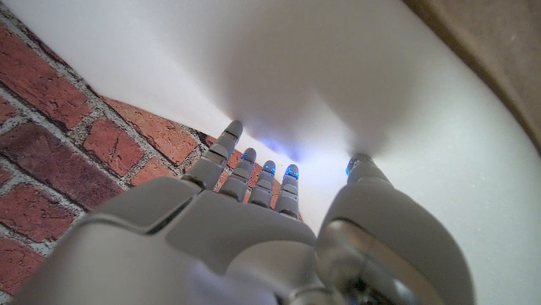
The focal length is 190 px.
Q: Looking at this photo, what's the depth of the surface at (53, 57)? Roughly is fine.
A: ~29 cm
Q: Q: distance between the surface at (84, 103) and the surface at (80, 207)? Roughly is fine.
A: ~16 cm
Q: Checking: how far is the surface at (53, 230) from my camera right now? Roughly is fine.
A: ~29 cm
